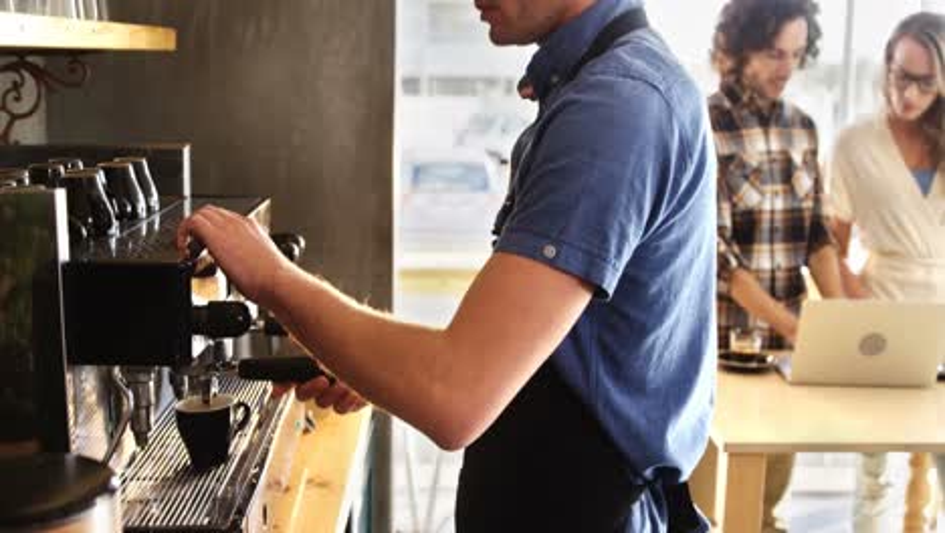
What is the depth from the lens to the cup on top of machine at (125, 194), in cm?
141.7
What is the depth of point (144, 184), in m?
1.52
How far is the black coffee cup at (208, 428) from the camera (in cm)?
133.8
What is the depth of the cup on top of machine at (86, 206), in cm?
128.6
